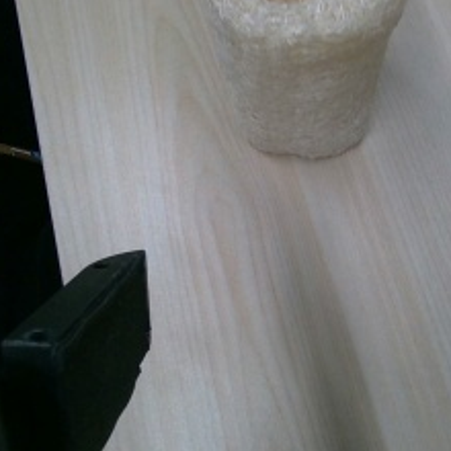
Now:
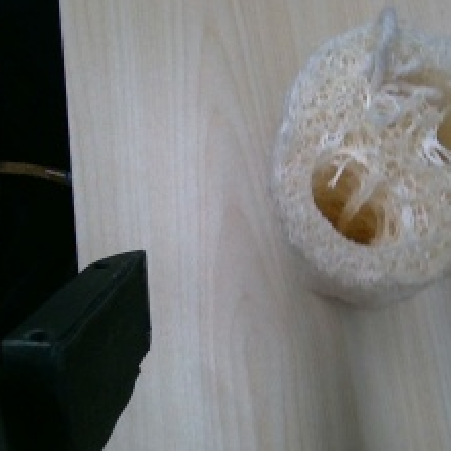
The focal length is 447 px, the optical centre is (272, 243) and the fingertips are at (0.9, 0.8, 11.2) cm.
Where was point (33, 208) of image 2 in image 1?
[1, 180]
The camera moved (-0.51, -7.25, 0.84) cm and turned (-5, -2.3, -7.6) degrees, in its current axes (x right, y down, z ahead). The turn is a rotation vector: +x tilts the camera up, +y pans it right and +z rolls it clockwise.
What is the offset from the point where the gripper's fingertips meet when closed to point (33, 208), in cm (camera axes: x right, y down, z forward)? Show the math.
Same point in image 1: (1, 180)
Lens distortion: small
With the camera's turn undone = (1, 180) rotated by (5, 2.3, 7.6) degrees = (33, 107)
Shift in y = 107 - 208 = -101 px
Pixels from centre = 107 - 243 = -136 px
Depth = (focal length · move down - pixels from centre · move ahead) / shift = (447 · (-7.25) - (-136) · 0.84) / (-101) = (-3240.75 - (-114.24)) / (-101) = -3126.51 / (-101) = 31.0 cm
Right of the camera = (x - centre x) · depth / focal length = (33 - 272) · 31.0 / 447 = -16.6 cm
Down from the camera = (y - centre y) · depth / focal length = (208 - 243) · 31.0 / 447 = -2.4 cm
Offset = (right, down, depth) - fingertips = (-16.6, -2.4, 31.0) - (0.9, 0.8, 11.2) = (-17.5, -3.2, 19.8) cm
Between the fingers? no
